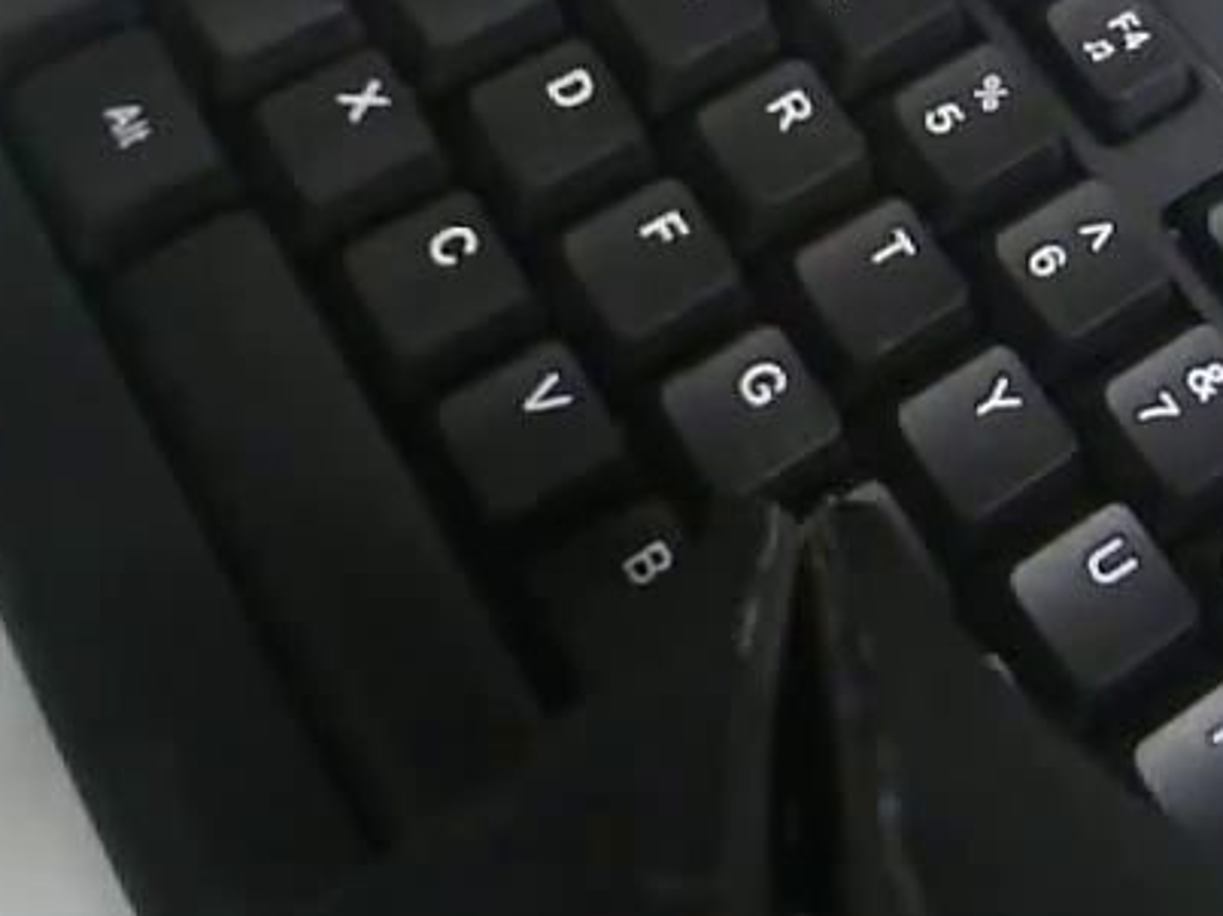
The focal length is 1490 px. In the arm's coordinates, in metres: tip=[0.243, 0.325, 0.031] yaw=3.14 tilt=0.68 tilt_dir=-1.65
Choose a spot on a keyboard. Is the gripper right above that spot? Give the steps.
Keyboard: pixel (465, 89)
Spot straight below the gripper: (779, 698)
Offset right in the image ≈ -0.033 m
Offset up in the image ≈ 0.061 m
Image right, in the arm's axes = (cos(yaw), sin(yaw)) = (cos(3.14), sin(3.14)) = (-1.000, 0.002)
Image up, in the arm's axes = (-sin(yaw), cos(yaw)) = (-0.002, -1.000)
Move = offset right * image right + offset up * image up = -0.033 * (-1.000, 0.002) + 0.061 * (-0.002, -1.000) = (0.033, -0.061) m
Goal = tip + move = (0.243, 0.325) + (0.033, -0.061) = (0.276, 0.264) m
Distance to move = sqrt(0.033^2 + (-0.061)^2) = 0.069 m
Lined up (within 0.02 m)? 0.069 >= 0.02, so no
